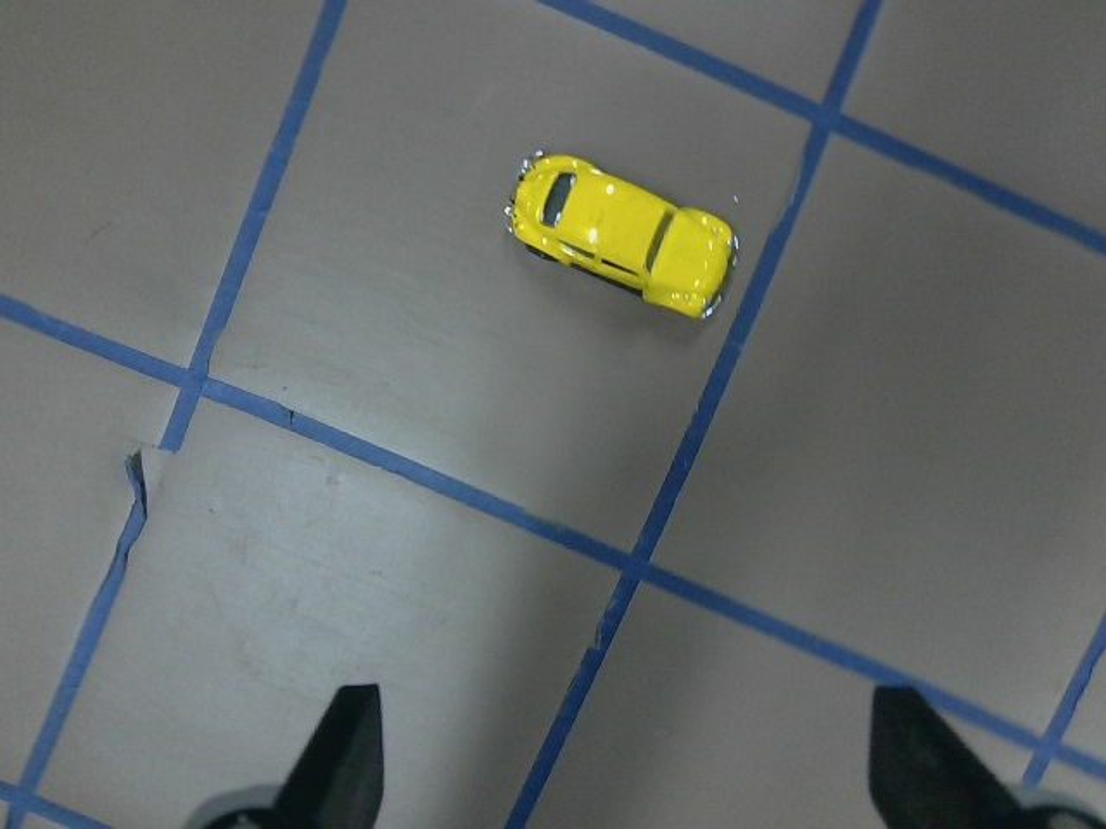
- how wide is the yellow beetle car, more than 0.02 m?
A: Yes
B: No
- A
